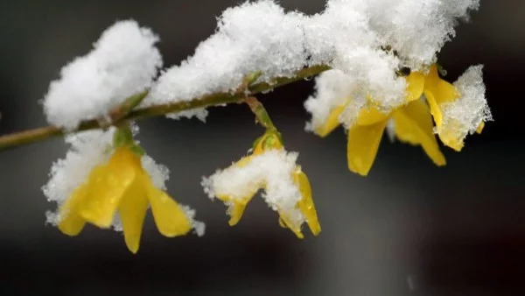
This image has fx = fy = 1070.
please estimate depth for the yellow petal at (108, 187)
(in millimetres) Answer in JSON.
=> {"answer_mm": 207}
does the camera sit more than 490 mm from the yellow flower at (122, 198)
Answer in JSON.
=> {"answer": false}
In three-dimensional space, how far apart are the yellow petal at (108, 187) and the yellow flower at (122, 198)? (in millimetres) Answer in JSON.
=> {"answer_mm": 3}
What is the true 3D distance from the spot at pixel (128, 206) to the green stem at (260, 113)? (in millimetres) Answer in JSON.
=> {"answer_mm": 32}
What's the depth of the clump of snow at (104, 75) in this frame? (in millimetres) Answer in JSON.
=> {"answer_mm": 197}
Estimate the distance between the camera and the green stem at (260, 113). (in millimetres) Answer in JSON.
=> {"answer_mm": 210}
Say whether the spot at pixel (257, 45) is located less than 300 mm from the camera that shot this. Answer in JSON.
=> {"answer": true}
